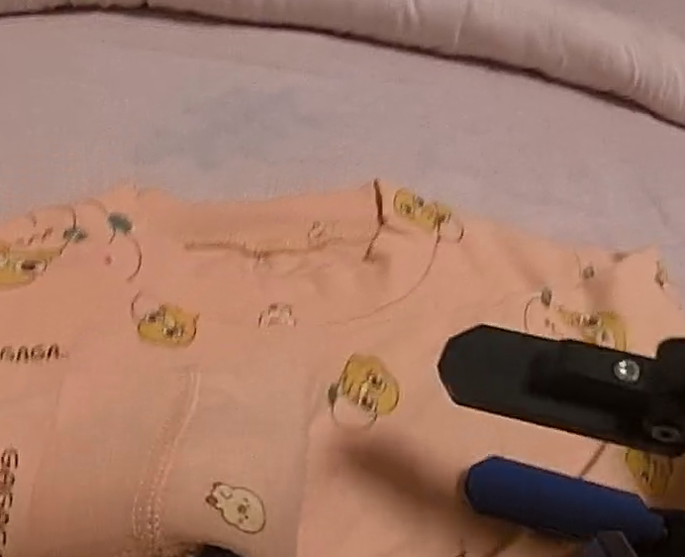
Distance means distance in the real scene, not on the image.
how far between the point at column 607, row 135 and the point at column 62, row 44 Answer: Somewhere around 425 mm.
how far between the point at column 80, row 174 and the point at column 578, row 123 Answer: Somewhere around 377 mm.
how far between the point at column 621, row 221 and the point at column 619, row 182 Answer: Somewhere around 56 mm.
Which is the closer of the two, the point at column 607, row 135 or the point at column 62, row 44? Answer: I'd say the point at column 62, row 44.
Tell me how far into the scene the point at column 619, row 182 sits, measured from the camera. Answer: Depth: 444 mm.
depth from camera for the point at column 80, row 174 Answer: That's 291 mm.
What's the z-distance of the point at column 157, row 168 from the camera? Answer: I'd estimate 309 mm.
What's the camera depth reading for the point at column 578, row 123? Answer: 472 mm or so.
